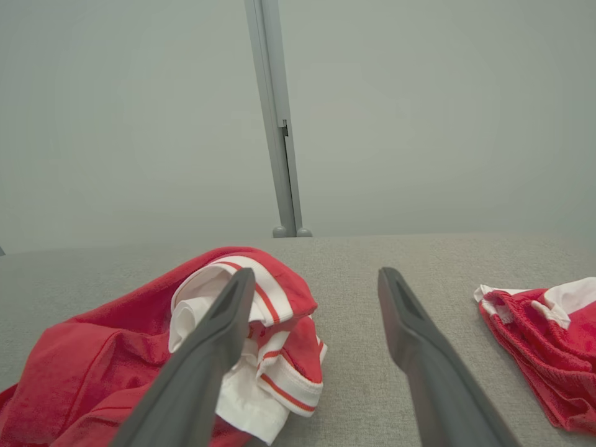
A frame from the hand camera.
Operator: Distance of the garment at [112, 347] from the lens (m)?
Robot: 0.204 meters
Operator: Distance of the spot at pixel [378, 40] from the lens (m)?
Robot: 0.596 meters
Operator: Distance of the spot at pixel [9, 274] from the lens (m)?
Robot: 0.481 meters
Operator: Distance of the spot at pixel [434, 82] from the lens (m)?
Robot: 0.608 meters
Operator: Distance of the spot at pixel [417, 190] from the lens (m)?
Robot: 0.705 meters
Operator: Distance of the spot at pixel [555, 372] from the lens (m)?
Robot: 0.187 meters
